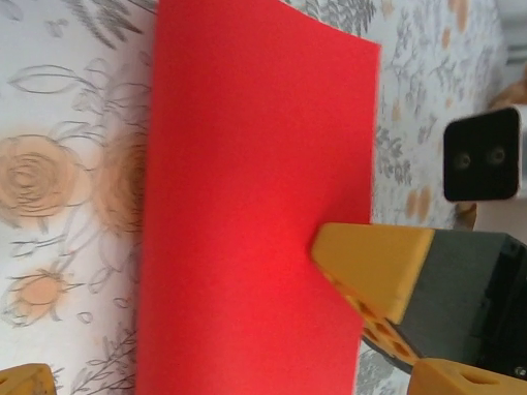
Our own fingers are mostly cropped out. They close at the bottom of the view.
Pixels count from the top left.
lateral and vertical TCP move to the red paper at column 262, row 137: Right: 11 millimetres / up: 40 millimetres
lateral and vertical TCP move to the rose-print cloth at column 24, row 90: Left: 63 millimetres / up: 57 millimetres
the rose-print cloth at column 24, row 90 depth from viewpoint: 122 millimetres
